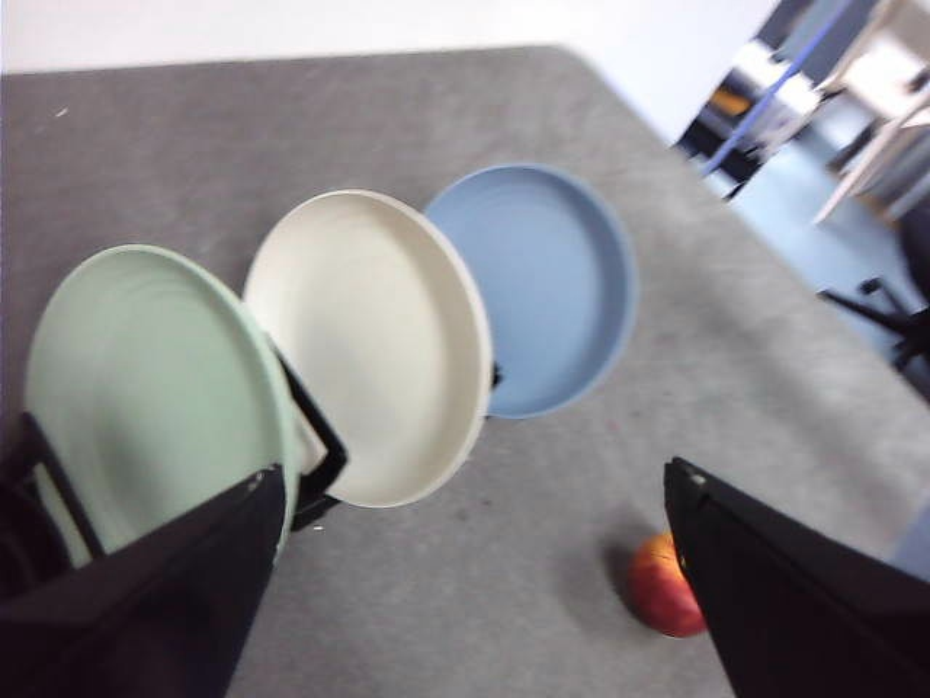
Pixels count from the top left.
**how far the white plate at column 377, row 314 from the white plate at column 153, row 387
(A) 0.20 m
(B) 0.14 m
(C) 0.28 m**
(B) 0.14 m

